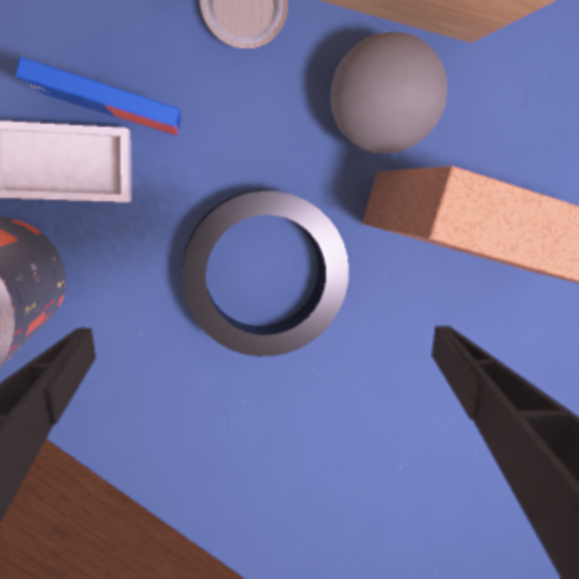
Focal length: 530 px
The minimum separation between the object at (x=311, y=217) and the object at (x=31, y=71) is 0.048 m.
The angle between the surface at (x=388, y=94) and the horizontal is 22 degrees.
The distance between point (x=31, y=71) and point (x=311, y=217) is 0.169 m.
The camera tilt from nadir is 15 degrees.
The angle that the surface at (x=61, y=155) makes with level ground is 0 degrees.
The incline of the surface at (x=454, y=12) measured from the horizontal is 90 degrees.
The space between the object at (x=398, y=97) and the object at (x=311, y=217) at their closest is 0.044 m.
